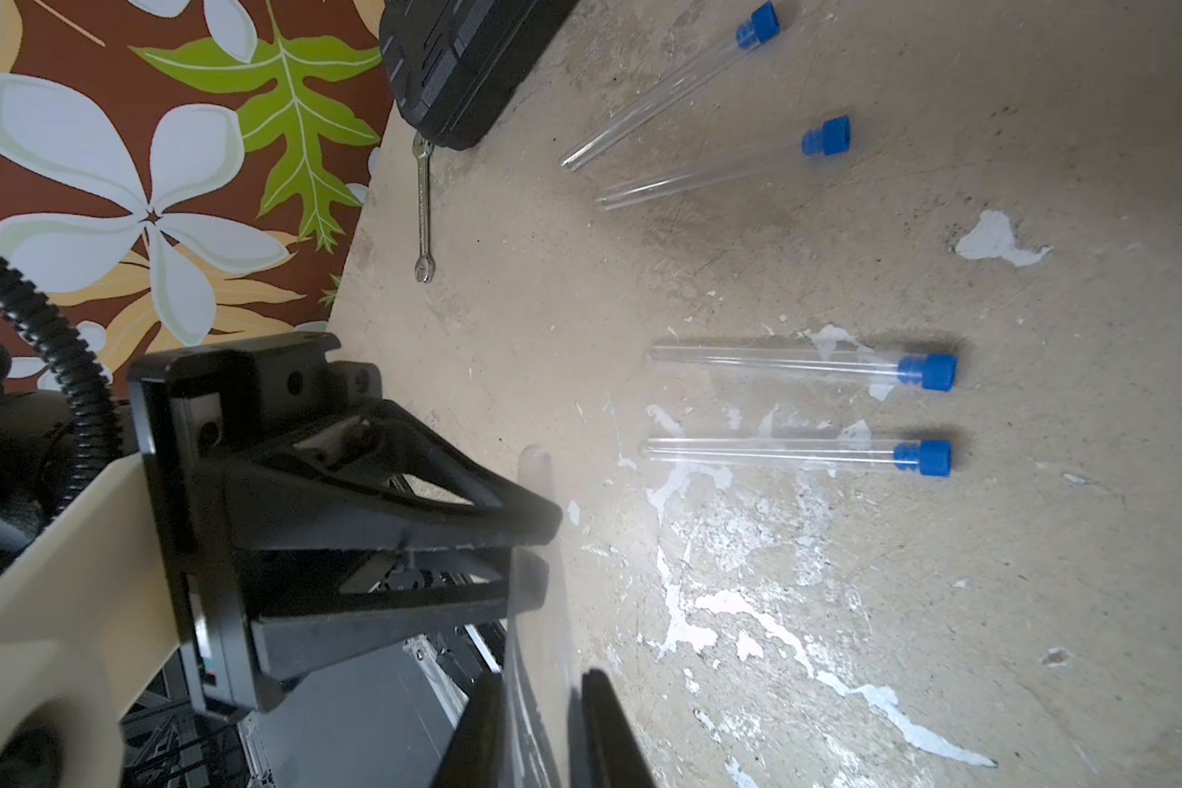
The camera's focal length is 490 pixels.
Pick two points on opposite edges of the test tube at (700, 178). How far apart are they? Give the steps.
True span ≈ 15.3 cm
Opposite edges: (604, 208), (850, 132)
Span in the image = √((850 − 604)² + (208 − 132)²) = 257 px
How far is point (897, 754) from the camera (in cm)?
24.0
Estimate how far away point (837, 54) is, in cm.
26.2
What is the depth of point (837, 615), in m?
0.26
